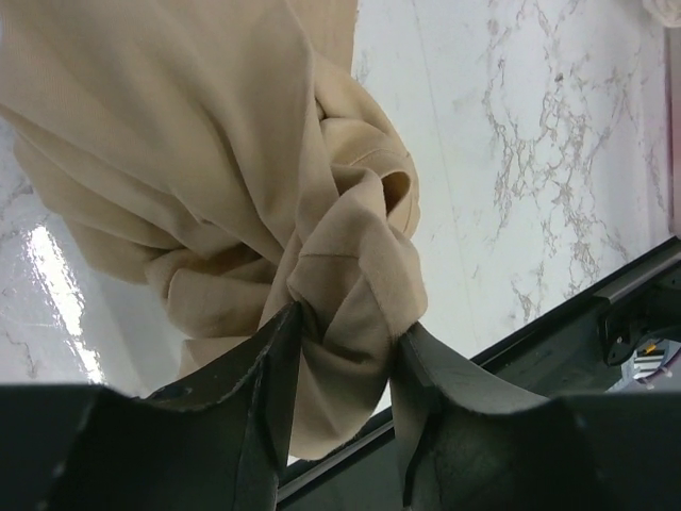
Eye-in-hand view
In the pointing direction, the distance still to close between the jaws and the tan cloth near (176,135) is 7.0 cm.
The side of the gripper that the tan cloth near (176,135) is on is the left.
